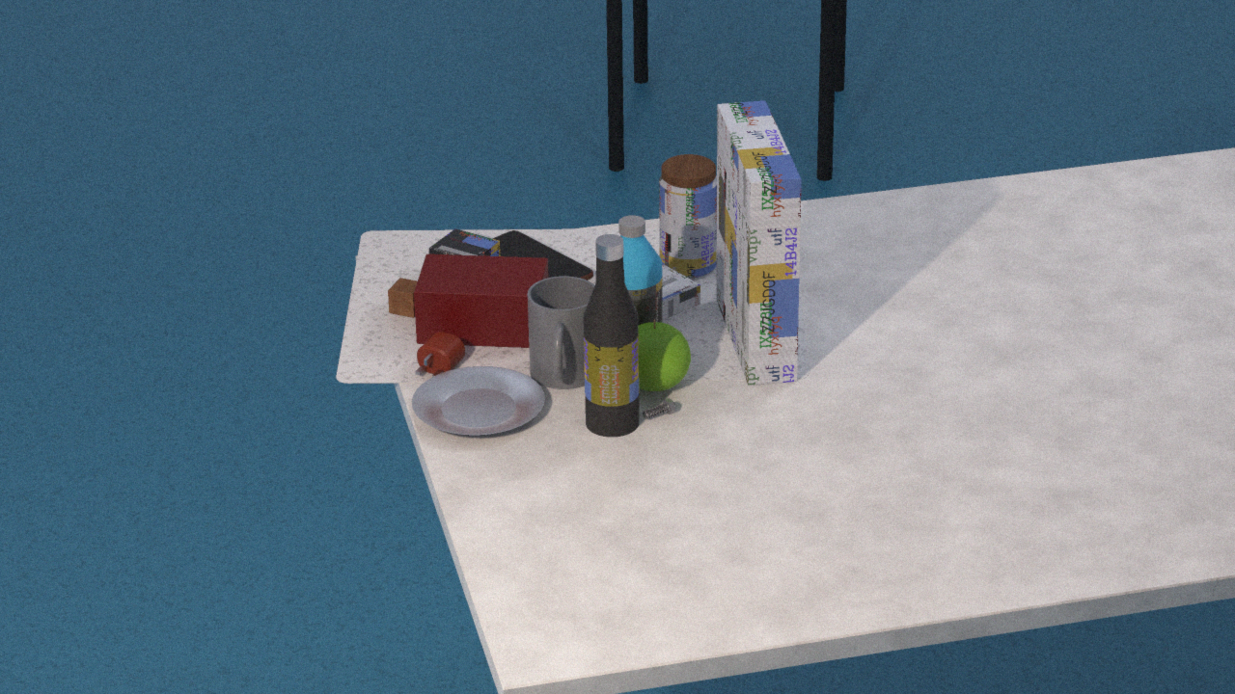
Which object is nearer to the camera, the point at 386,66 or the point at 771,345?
the point at 771,345

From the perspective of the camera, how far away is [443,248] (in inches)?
136.95

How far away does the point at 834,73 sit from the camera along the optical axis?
512.6 cm

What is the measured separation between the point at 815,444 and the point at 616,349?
247 millimetres

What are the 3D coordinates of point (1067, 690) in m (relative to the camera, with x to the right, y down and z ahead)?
(0.608, 0.465, 3.905)

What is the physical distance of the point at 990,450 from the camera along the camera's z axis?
3167 millimetres

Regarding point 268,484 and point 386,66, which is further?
point 386,66

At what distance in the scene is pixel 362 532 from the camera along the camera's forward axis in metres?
4.258

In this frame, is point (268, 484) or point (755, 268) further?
point (268, 484)

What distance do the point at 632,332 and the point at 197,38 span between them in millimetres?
2863

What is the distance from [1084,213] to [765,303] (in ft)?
1.970

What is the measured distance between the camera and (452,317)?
336.0 cm

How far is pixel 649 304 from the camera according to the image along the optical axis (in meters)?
3.292

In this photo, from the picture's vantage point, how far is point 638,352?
317.4 centimetres

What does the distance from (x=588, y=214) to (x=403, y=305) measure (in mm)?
1715

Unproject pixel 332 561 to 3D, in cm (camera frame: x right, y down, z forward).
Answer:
(-41.4, 31.2, 419.4)

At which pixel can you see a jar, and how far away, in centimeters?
(688, 215), 346.3 centimeters

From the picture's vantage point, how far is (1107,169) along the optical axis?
3754 mm

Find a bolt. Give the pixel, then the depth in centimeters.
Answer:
(660,409), 323.1 centimeters
